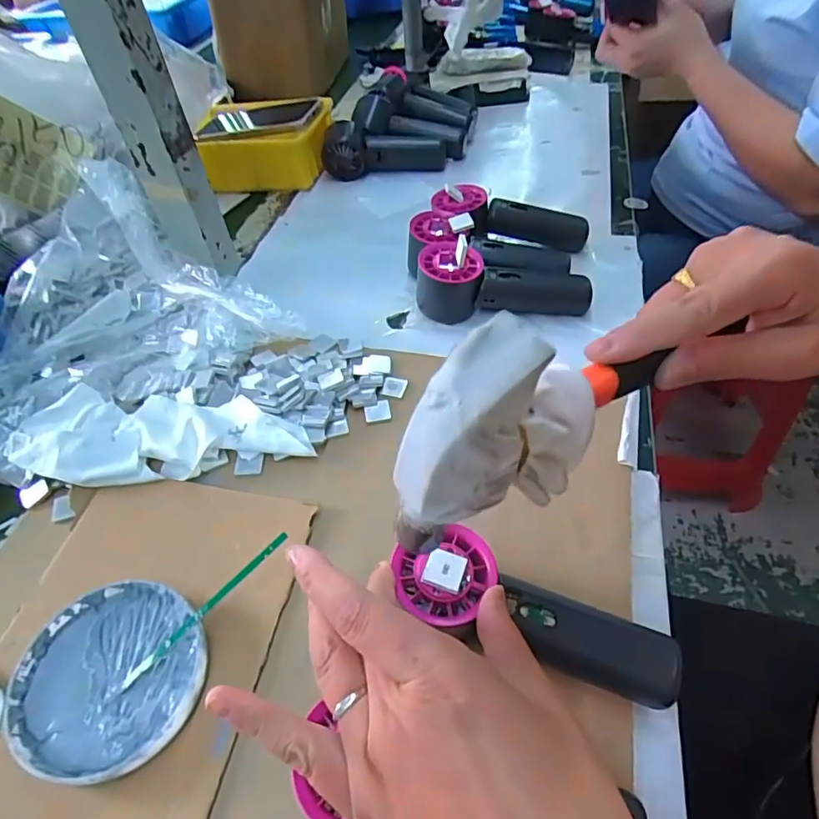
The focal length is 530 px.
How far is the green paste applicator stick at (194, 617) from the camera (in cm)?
31.0
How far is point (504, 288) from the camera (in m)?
0.454
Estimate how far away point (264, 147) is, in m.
0.661
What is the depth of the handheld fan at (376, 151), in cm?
68.5
